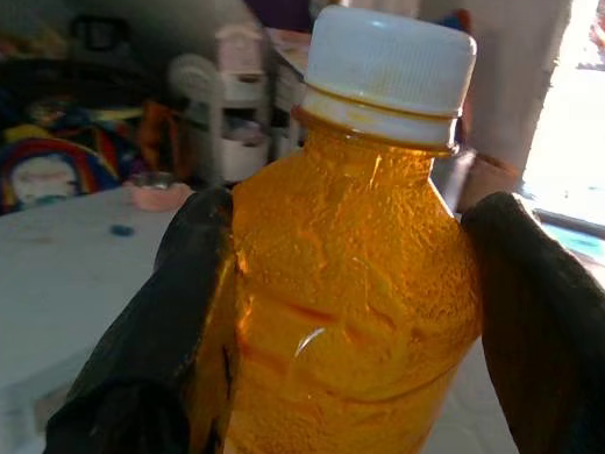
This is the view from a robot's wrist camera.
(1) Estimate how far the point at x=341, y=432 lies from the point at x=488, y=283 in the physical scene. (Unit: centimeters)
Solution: 3.8 centimeters
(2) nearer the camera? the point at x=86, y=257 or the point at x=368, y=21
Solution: the point at x=368, y=21
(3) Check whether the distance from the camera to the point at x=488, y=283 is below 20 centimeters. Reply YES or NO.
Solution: YES
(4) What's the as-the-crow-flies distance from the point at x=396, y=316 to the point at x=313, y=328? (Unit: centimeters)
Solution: 1.4 centimeters
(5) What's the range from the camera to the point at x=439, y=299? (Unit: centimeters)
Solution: 8.1 centimeters
